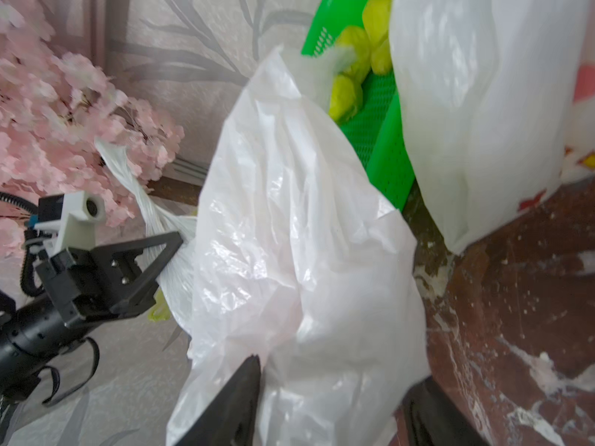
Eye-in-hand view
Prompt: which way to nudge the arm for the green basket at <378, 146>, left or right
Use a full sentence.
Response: To line up with the green basket at <378, 146>, the gripper must shift right.

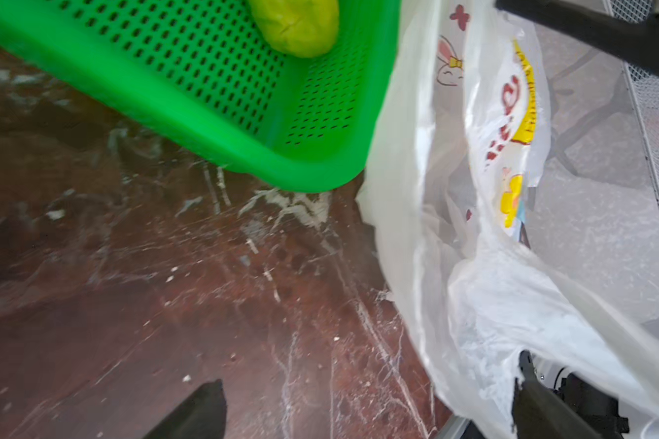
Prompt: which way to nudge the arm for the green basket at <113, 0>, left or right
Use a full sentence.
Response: To line up with the green basket at <113, 0>, the gripper must shift left.

